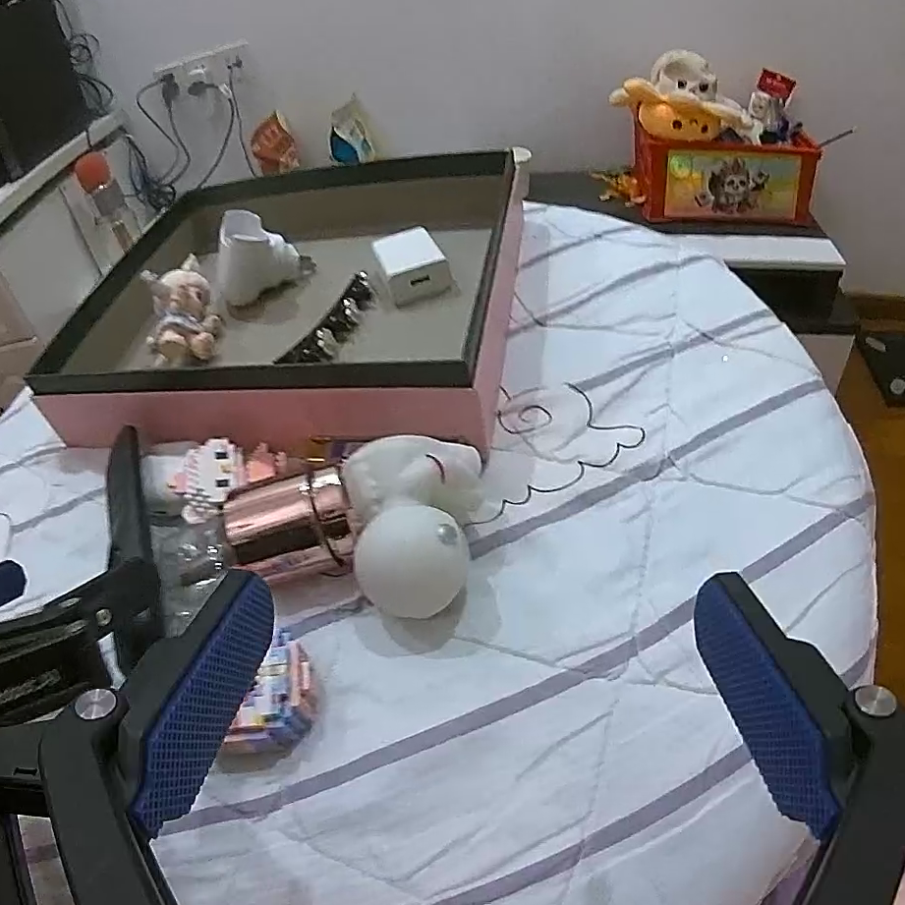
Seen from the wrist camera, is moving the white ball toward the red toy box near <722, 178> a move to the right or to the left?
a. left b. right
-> b.
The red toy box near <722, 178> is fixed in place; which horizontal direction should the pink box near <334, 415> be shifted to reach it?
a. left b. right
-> b.
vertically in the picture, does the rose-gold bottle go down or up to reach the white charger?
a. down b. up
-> b.
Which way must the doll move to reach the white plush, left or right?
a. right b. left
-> a.
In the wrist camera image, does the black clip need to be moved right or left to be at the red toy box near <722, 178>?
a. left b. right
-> b.
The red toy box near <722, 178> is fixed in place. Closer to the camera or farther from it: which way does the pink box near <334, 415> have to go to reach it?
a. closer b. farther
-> b.
